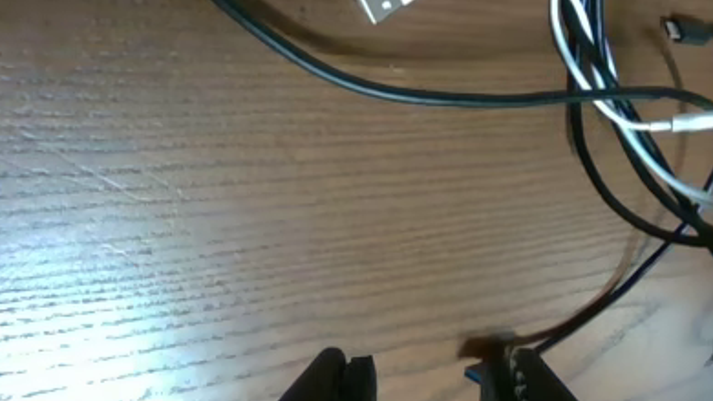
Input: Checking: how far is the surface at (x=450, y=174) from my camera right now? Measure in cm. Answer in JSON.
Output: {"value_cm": 22.4}
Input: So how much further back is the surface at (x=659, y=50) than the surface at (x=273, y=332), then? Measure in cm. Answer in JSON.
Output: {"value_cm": 5.3}
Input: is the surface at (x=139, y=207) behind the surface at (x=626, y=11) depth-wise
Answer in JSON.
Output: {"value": false}
